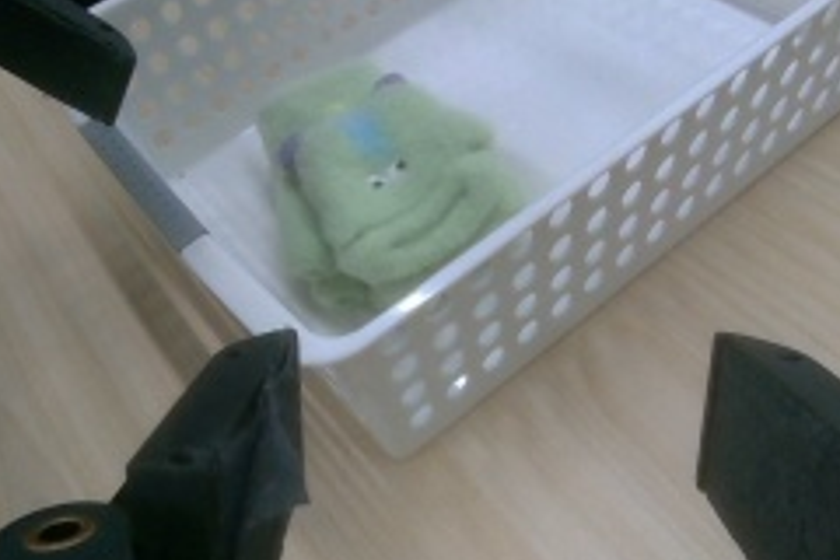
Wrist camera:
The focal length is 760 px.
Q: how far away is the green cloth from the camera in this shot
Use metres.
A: Roughly 0.275 m
